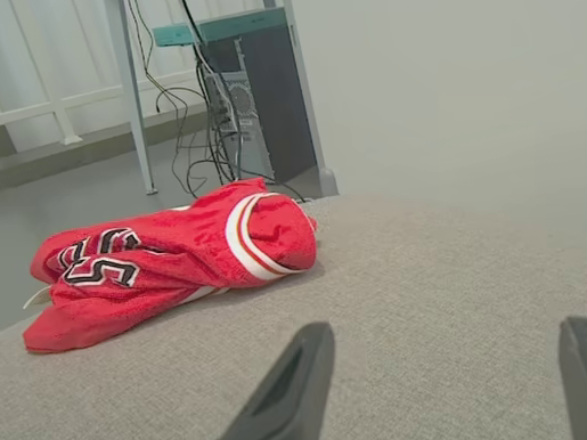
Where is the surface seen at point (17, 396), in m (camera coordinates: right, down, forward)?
(-0.168, 0.110, 0.386)

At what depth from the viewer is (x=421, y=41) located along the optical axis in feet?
2.811

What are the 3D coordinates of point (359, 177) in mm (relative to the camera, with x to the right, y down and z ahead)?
(121, -81, 1097)

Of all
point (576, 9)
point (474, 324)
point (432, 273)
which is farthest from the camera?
point (576, 9)

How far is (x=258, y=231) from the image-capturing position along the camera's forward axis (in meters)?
0.437

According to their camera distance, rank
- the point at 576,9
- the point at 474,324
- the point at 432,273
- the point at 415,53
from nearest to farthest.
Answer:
the point at 474,324 → the point at 432,273 → the point at 576,9 → the point at 415,53

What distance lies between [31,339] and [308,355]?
0.382 meters

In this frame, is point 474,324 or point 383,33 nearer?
point 474,324

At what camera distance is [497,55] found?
2.475 feet

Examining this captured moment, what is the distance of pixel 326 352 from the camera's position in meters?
0.100

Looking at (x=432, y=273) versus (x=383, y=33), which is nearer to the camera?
(x=432, y=273)

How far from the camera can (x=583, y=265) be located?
0.358m

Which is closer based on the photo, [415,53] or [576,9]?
[576,9]

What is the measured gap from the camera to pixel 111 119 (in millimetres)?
2930

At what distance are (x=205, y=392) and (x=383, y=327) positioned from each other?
106 mm

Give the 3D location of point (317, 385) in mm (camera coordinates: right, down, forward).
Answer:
(3, 27, 92)

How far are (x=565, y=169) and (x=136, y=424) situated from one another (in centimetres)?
62.7

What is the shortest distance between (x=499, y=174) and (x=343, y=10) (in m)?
0.375

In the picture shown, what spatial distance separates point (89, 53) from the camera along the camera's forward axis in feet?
9.273

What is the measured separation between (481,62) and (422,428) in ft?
2.136

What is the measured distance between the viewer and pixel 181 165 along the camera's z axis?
8.170 ft

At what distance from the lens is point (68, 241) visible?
47.7cm

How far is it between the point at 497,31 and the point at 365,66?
0.274m
